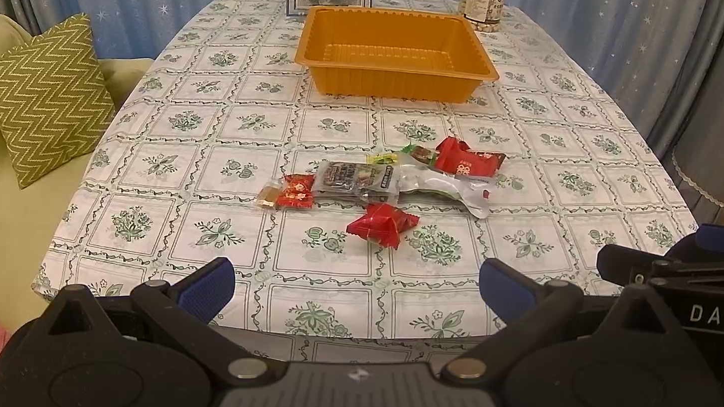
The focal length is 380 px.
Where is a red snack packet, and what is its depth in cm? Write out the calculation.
Position in the image: (382, 225)
Edges: (375, 242), (390, 205)
Size in the image = sqrt((390 - 375)^2 + (242 - 205)^2) = 40 px
Real size ≈ 3.6 cm
Depth = focal length * real size / size in the image = 380 * 3.6 / 40 = 34.2 cm
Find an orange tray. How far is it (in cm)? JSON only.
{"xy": [357, 50], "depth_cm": 62.1}
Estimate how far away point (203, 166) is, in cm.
40.1
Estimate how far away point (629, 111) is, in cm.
123.0
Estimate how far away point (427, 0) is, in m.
0.886
